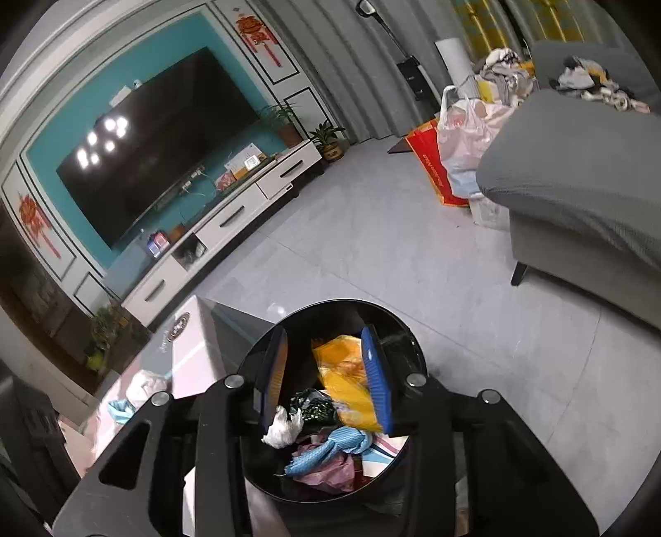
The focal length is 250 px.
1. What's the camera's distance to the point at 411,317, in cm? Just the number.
71.6
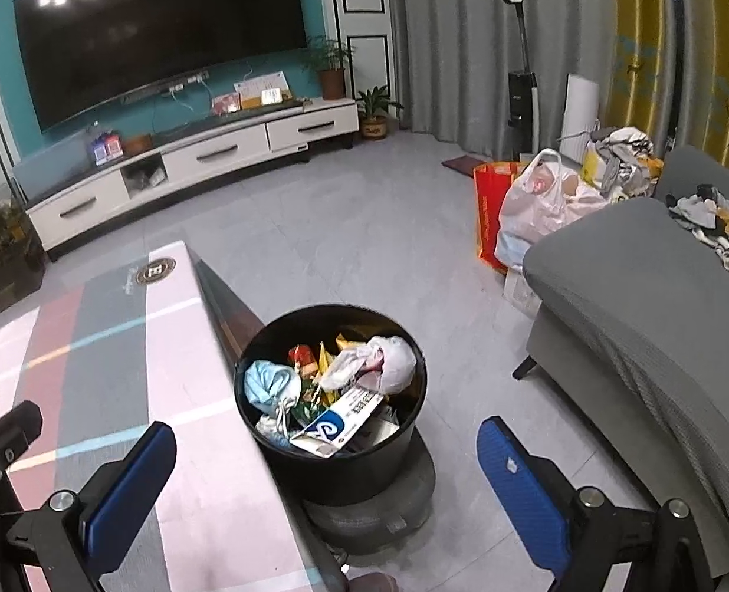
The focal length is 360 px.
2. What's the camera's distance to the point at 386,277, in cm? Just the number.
121.9
